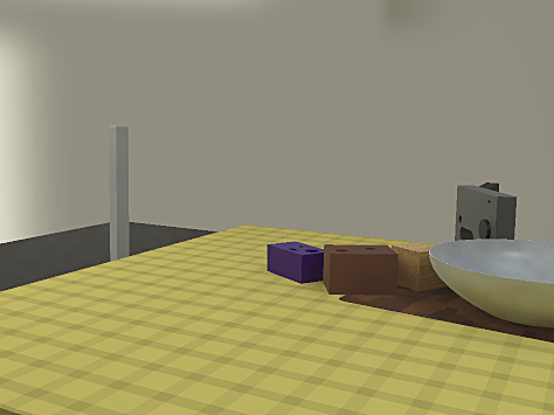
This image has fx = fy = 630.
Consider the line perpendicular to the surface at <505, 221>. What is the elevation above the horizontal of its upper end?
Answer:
0 degrees
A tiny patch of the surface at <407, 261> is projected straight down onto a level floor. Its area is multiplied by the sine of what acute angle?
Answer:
0 degrees
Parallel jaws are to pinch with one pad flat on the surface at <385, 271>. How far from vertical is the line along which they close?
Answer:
90 degrees
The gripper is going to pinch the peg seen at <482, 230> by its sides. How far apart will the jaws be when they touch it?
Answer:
1.3 in
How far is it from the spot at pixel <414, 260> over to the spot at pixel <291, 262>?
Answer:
6.5 in
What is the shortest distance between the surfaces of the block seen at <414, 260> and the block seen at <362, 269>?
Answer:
0.3 in
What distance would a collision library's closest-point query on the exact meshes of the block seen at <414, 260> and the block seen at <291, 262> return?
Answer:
3.2 in
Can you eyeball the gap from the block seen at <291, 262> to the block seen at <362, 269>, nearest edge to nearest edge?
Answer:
0.4 in
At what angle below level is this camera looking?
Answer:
8 degrees
